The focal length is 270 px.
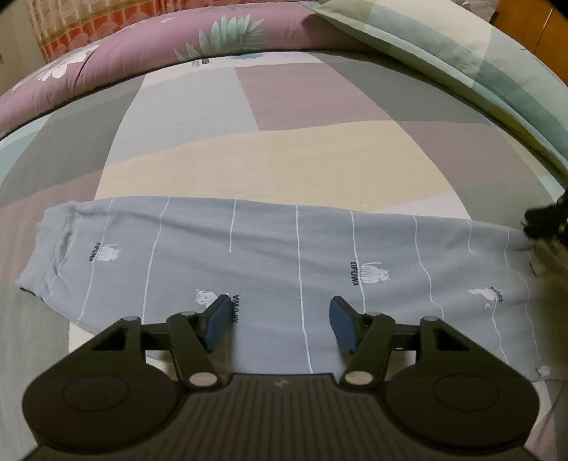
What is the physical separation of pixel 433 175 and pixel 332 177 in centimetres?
11.0

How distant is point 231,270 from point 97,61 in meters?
0.534

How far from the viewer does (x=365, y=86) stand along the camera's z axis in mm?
342

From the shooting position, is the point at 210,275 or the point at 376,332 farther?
the point at 210,275

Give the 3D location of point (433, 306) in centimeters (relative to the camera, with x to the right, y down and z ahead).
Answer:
(10.1, 4.6, 15.2)

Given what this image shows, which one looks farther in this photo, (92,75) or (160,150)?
(92,75)

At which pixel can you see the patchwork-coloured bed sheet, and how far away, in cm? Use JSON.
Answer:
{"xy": [277, 159], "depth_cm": 22.7}

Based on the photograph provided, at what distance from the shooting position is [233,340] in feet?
0.453

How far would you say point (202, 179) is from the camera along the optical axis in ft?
0.692

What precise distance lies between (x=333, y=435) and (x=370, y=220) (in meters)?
0.169

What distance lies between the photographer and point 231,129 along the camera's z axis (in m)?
0.256

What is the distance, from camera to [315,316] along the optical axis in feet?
0.488

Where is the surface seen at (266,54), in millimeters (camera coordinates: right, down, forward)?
(-32, -366, 427)

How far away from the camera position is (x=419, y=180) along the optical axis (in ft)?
0.724

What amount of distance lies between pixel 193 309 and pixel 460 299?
181mm

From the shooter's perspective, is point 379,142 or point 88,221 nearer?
point 88,221

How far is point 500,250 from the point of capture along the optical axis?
17.7 centimetres

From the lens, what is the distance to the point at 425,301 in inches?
6.08
